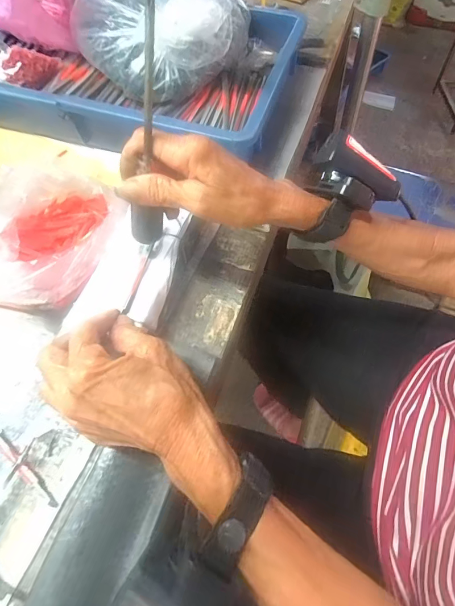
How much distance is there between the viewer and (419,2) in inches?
60.33

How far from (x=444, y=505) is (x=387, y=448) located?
79 millimetres

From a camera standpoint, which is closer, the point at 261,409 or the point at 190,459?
the point at 190,459

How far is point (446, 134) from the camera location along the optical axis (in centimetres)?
125.7

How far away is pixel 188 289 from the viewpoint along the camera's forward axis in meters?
0.373

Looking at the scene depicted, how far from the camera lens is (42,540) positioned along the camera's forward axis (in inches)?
12.06

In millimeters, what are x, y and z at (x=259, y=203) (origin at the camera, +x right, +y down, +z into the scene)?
(23, -72, 253)

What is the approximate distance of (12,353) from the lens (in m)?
0.367

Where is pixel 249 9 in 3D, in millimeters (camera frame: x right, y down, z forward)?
(28, -419, 456)

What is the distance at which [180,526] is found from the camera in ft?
0.816

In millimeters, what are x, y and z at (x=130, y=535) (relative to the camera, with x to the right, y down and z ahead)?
(-57, 142, 285)

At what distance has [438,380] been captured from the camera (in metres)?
0.316

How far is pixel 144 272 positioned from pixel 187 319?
0.199 ft

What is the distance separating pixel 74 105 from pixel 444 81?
1606mm

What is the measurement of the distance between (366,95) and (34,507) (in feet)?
5.607

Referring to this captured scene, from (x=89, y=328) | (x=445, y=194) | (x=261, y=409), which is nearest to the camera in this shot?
(x=89, y=328)

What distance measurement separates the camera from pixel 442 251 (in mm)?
290

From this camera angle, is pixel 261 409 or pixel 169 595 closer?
pixel 169 595

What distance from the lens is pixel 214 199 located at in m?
0.244

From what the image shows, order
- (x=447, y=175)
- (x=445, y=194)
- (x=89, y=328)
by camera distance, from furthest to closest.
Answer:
(x=447, y=175)
(x=445, y=194)
(x=89, y=328)

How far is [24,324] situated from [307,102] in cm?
43.9

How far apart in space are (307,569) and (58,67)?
0.556 m

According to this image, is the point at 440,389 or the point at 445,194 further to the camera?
the point at 445,194
